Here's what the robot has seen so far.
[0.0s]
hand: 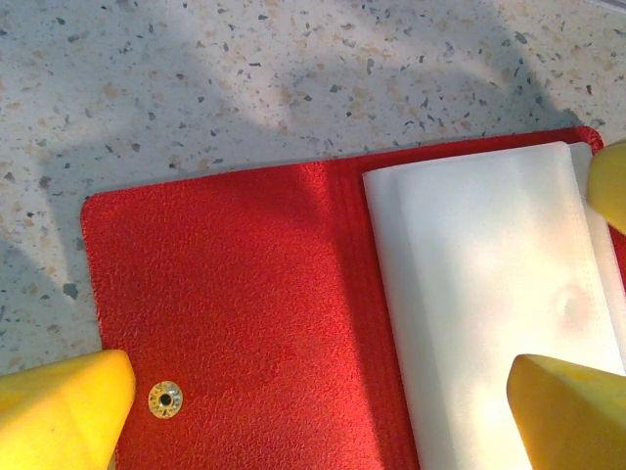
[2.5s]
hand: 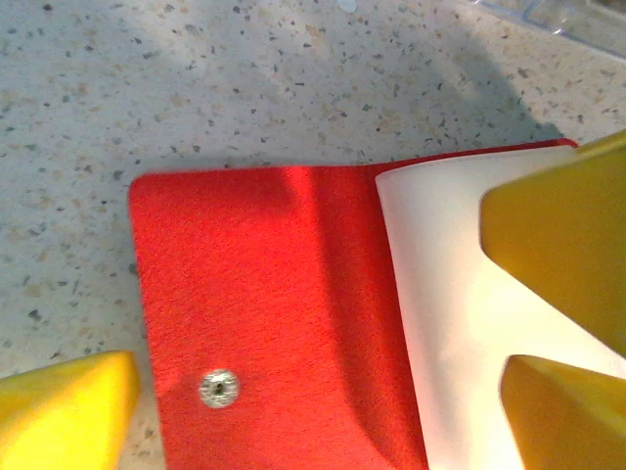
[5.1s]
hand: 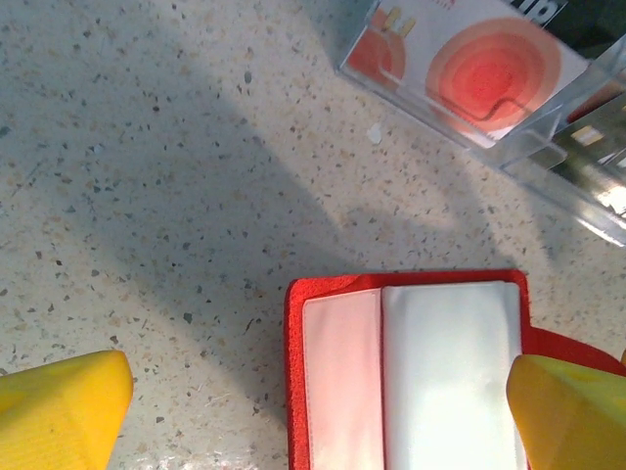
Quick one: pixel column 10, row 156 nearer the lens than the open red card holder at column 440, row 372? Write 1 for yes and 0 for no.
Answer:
1
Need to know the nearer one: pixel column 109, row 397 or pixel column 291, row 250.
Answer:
Pixel column 109, row 397 is nearer.
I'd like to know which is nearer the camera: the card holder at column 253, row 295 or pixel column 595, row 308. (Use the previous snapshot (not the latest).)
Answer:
Pretty sure it's pixel column 595, row 308.
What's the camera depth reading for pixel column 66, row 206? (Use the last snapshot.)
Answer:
Roughly 0.144 meters from the viewpoint.
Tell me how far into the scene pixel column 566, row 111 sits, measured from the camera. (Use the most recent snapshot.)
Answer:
0.175 meters.
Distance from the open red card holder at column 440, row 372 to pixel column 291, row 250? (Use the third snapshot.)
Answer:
That's roughly 0.089 meters.
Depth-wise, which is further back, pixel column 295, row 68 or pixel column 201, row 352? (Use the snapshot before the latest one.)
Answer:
Pixel column 295, row 68 is deeper.
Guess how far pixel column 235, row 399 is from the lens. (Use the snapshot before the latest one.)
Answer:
Looks like 0.104 meters.
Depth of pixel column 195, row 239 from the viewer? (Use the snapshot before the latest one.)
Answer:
It's roughly 0.108 meters from the lens.
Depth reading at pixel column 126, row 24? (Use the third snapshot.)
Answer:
Somewhere near 0.155 meters.
